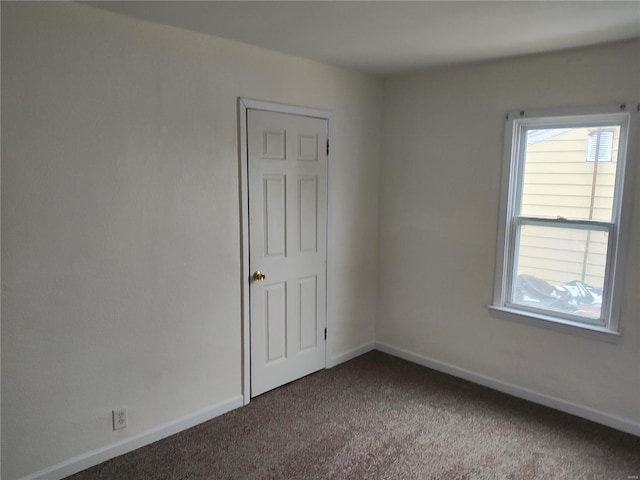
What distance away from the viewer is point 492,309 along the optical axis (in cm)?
342

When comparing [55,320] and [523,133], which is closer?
[55,320]

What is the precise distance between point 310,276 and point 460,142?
4.90 feet

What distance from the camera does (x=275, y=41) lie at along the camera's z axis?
285cm

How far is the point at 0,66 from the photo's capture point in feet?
6.75

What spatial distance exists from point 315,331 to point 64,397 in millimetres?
1790

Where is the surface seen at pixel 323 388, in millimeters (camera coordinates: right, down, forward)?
(26, 1086, 3449)

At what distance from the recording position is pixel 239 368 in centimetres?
315

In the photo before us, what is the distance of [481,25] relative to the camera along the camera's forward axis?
2.48 m

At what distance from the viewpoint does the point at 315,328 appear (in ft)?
12.0

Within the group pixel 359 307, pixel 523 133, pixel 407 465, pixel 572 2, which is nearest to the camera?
pixel 572 2

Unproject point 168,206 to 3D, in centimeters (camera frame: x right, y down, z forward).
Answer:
(-86, -19, 268)

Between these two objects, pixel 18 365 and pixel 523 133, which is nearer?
pixel 18 365

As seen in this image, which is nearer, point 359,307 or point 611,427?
point 611,427

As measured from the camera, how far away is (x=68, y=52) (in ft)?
7.38

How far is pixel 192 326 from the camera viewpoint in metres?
2.87

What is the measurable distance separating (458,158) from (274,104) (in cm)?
142

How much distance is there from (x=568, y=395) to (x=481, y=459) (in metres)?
0.92

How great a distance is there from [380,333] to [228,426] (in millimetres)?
1715

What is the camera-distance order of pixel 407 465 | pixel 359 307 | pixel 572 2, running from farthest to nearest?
1. pixel 359 307
2. pixel 407 465
3. pixel 572 2

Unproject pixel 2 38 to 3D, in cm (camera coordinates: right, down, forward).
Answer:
(-138, -88, 205)

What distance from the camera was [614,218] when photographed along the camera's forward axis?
288cm

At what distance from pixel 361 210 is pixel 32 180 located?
2.40 m
